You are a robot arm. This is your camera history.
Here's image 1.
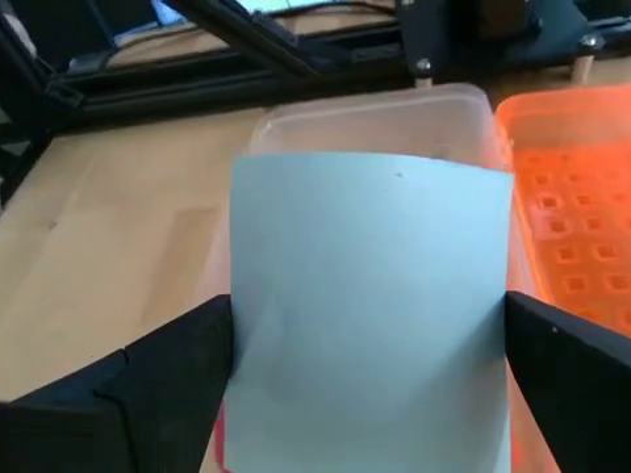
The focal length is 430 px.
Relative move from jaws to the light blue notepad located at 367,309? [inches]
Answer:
Left by 0.1 in, up by 0.5 in, back by 0.8 in.
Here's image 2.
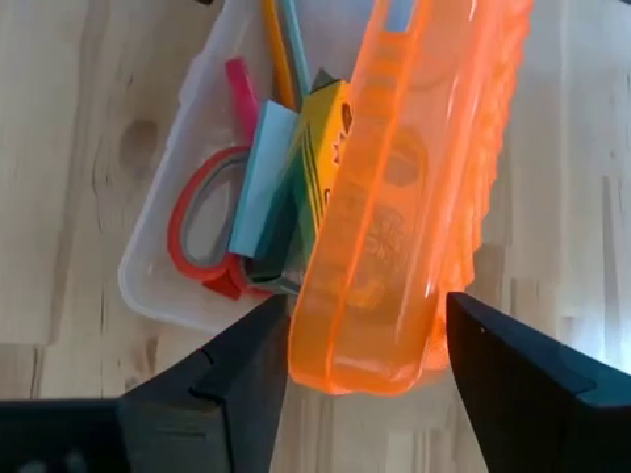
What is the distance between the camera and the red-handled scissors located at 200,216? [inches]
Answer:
8.9 in.
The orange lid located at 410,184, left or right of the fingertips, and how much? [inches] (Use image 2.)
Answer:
Right by 0.3 in.
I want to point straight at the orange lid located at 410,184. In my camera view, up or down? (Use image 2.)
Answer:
Up.
